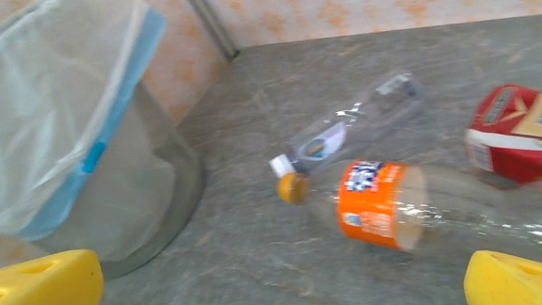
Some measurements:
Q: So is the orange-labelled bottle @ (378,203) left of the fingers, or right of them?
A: right
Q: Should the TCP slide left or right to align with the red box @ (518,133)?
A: right
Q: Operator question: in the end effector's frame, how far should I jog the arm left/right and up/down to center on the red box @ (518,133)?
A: right by 17.8 centimetres and down by 5.0 centimetres
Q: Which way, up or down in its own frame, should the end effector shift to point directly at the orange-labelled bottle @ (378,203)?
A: down
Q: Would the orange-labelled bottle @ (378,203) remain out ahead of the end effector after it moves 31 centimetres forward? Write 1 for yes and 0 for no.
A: 0
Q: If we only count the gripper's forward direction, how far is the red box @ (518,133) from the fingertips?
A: ~17.7 centimetres
